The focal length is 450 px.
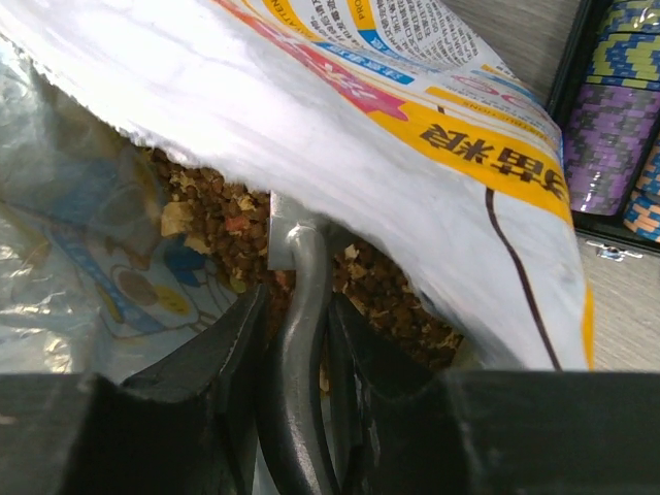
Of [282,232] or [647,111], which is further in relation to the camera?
[647,111]

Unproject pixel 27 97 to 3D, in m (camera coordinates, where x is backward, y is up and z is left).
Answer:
(-0.135, 0.048, 0.096)

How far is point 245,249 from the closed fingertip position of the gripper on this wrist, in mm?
99

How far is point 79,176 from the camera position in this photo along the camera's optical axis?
0.553ft

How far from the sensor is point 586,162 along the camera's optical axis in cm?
25.2

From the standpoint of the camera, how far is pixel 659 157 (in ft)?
0.801

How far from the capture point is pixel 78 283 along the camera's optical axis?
163 millimetres

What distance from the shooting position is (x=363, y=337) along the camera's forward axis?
101 millimetres

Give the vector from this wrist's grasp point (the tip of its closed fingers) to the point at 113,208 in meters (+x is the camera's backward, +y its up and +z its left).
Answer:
(-0.043, 0.035, 0.084)

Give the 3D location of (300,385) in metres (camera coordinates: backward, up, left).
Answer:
(-0.107, -0.033, 0.007)

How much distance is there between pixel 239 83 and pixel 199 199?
0.151 m

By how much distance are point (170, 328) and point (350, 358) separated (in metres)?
0.136

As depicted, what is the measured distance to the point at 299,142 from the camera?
94mm

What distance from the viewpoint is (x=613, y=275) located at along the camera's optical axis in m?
0.301

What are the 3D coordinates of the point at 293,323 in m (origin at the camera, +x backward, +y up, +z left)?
(-0.121, -0.021, 0.010)

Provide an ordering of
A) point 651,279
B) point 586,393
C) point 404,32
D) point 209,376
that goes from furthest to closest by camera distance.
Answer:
point 651,279 → point 404,32 → point 209,376 → point 586,393

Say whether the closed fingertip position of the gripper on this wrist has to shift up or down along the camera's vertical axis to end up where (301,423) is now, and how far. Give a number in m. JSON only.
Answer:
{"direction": "down", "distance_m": 0.023}

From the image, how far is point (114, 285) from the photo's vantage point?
0.184m

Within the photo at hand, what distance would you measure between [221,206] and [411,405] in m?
0.207

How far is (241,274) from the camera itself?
251mm

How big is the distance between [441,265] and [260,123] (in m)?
0.049

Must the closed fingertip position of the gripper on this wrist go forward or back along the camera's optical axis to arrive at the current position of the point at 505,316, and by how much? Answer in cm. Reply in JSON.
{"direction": "back", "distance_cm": 5.1}

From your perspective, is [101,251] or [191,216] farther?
[191,216]

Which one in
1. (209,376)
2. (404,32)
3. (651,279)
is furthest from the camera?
(651,279)

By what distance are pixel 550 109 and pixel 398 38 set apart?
5.23 inches

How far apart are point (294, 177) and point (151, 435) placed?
61 millimetres
